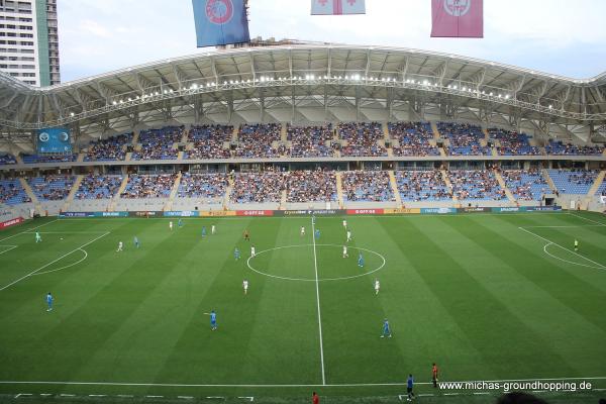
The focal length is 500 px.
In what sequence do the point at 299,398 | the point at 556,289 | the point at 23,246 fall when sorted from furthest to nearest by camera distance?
the point at 23,246, the point at 556,289, the point at 299,398

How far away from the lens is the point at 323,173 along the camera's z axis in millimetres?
65438

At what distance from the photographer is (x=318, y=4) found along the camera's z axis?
2853 centimetres

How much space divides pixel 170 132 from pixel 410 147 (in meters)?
33.3

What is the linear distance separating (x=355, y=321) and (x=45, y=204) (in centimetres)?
4861

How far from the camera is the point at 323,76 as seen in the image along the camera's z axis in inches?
2499

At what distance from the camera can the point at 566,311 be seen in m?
26.4

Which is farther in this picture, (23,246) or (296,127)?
(296,127)

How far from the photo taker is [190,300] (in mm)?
28984

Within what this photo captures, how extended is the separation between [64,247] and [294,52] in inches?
1265

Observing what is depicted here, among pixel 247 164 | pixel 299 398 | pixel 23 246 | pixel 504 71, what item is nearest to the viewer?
pixel 299 398

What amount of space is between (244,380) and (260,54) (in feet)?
145

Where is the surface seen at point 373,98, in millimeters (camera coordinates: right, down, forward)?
(9886, -14580, 70688)

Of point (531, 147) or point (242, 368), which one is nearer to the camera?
point (242, 368)

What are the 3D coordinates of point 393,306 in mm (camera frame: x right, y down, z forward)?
(4984, 5763, 27672)

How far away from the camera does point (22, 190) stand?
6150 cm

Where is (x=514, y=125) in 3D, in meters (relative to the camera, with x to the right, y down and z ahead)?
(29.51, -10.63, 70.00)

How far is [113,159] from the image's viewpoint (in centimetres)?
6631

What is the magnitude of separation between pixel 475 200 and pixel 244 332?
42864 mm

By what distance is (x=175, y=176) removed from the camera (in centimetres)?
6594

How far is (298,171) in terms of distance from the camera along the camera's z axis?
66250mm

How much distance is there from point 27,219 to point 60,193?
6.24 metres

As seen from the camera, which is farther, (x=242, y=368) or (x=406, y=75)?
(x=406, y=75)
